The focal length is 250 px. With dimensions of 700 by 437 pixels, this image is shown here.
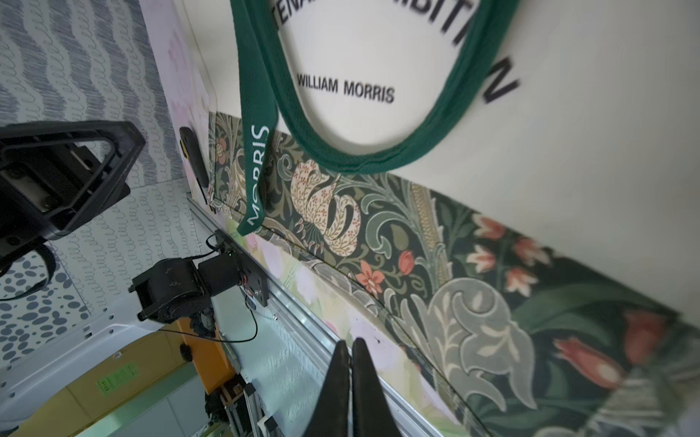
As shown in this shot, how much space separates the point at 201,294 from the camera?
1.338ft

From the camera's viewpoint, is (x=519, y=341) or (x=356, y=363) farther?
(x=519, y=341)

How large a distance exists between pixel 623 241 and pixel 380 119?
0.108 m

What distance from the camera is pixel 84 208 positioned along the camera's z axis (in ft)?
0.536

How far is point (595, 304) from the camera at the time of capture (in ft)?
0.275

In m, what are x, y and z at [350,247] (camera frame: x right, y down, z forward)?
(0.003, 0.024, 0.185)

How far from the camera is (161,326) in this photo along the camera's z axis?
37.3 cm

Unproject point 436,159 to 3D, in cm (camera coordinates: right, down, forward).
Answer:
(4.4, -2.5, 11.9)

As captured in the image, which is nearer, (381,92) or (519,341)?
(519,341)

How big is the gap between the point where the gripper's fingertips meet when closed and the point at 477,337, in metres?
0.067

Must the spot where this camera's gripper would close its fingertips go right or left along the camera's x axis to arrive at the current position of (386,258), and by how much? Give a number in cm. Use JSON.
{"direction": "right", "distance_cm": 2.5}

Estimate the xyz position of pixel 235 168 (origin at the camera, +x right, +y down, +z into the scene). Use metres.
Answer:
(-0.119, -0.045, 0.262)

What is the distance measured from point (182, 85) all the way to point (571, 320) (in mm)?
553

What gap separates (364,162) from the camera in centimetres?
14.2

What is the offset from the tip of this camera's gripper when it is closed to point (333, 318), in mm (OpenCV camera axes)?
(-17, 66, 197)

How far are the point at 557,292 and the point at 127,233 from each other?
2.578 ft

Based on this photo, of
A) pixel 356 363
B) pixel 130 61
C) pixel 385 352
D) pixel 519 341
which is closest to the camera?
pixel 356 363

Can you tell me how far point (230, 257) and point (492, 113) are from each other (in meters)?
0.470

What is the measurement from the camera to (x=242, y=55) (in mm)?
193

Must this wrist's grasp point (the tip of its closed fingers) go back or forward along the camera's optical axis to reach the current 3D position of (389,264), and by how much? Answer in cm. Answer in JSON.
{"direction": "forward", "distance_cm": 6.4}

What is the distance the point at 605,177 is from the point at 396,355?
0.677ft

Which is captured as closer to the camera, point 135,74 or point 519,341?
point 519,341

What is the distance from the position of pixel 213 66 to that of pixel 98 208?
0.515 feet

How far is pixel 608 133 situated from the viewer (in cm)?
7.6

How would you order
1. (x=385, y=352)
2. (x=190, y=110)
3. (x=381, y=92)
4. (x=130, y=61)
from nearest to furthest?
(x=381, y=92) → (x=385, y=352) → (x=190, y=110) → (x=130, y=61)

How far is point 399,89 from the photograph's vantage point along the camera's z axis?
0.123 meters

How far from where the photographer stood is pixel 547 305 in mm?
94
